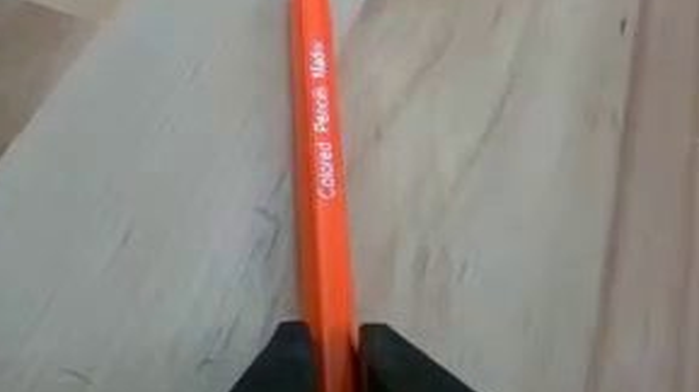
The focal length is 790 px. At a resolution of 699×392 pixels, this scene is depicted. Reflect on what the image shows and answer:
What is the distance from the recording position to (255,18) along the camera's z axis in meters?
0.113

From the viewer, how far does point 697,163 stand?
114mm

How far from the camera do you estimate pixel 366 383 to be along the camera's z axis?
87mm

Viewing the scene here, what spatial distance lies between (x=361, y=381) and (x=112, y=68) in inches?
2.06

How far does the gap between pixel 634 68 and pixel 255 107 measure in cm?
5.7

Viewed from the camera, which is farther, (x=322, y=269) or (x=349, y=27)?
(x=349, y=27)

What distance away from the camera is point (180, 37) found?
109 mm

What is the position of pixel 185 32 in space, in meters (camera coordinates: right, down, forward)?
(-0.023, -0.023, 0.109)

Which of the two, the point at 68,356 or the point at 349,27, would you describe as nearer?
the point at 68,356

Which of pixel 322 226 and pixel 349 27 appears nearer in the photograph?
pixel 322 226

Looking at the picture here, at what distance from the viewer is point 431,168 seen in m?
0.103

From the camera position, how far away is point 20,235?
0.088m

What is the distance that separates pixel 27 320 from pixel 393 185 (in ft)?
0.155

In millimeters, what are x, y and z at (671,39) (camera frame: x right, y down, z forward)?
(49, -24, 127)

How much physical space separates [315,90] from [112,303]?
39 mm

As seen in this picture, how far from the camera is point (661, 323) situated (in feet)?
0.324

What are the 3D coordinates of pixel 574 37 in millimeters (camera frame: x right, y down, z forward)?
(33, -23, 121)

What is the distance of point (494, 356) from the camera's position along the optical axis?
0.091 meters

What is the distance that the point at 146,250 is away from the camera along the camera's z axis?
90mm

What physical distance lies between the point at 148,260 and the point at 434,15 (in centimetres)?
5.7
